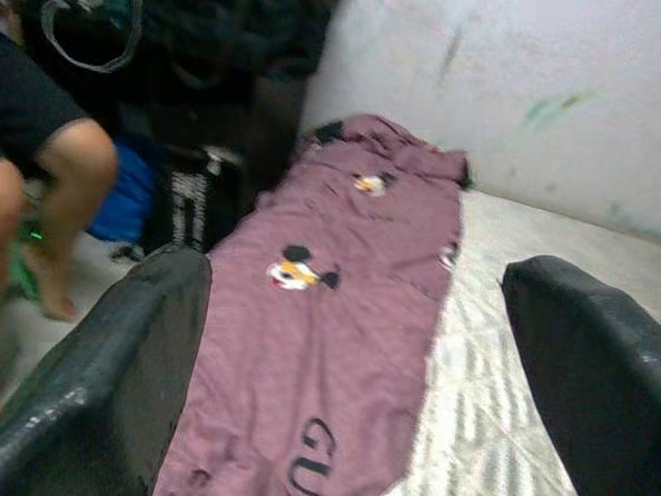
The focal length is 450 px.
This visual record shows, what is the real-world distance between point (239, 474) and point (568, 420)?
352mm

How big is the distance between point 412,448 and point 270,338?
233 millimetres

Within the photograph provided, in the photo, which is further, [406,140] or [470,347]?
[406,140]

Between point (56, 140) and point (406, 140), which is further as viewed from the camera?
point (406, 140)

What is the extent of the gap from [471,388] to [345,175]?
65.8cm

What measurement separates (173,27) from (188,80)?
0.115m

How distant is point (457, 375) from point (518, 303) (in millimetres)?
618

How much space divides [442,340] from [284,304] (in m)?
0.261

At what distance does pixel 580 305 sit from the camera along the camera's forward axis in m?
0.075

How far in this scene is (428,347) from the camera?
0.683 metres

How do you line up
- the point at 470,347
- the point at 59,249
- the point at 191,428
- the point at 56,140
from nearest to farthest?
the point at 191,428
the point at 470,347
the point at 56,140
the point at 59,249

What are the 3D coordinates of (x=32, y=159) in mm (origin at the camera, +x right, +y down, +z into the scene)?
(-565, -168, 851)

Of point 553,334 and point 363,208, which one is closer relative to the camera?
point 553,334

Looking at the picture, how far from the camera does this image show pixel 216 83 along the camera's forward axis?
41.54 inches

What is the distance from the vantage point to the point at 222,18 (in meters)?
0.978

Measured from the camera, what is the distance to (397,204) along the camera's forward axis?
1.081 meters

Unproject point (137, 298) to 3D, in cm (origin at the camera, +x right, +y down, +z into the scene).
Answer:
(-3.0, 0.8, 6.9)

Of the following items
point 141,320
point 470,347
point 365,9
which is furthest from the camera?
point 365,9

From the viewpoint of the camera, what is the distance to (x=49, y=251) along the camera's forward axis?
0.999 meters

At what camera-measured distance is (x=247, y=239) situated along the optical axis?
0.857 meters

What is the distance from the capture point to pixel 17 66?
0.836 m

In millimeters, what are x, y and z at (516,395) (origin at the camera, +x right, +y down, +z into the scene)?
(269, 213, 658)

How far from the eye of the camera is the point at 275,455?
1.558ft
